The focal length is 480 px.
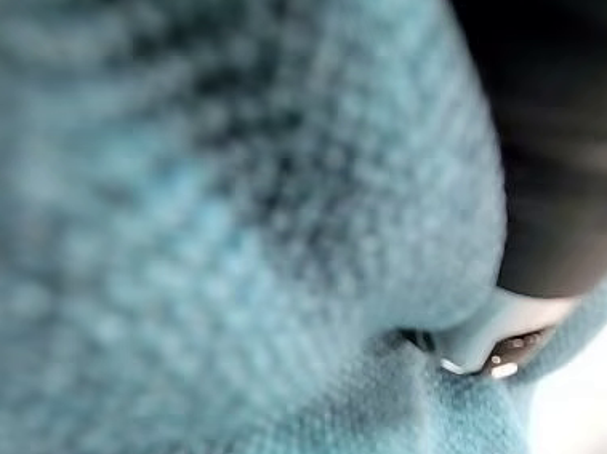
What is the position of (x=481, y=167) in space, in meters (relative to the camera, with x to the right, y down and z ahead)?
(0.023, -0.008, 0.062)

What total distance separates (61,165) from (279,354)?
0.034 meters

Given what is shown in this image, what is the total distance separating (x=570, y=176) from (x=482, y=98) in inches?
0.61

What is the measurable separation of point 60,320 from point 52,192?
0.047 ft

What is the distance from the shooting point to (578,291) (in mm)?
68

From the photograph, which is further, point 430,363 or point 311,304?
point 430,363

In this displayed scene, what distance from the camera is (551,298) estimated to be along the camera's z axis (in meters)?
0.070

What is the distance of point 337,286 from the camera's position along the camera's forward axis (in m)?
0.065

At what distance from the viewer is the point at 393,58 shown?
0.174 ft

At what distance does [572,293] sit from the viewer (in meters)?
0.068

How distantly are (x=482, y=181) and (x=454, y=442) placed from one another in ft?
0.176

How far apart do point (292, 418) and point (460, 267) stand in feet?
0.113

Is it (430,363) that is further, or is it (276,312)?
(430,363)

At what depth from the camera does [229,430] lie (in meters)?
0.068

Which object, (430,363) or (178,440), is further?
(430,363)

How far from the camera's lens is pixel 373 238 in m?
0.061

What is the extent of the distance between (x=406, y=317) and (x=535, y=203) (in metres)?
0.026

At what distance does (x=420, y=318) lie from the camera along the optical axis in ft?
0.251

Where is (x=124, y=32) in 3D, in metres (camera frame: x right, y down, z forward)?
(-0.018, -0.020, 0.052)

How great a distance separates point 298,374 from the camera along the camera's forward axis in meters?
0.070

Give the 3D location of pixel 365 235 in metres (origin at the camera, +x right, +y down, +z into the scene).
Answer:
(0.008, 0.001, 0.061)
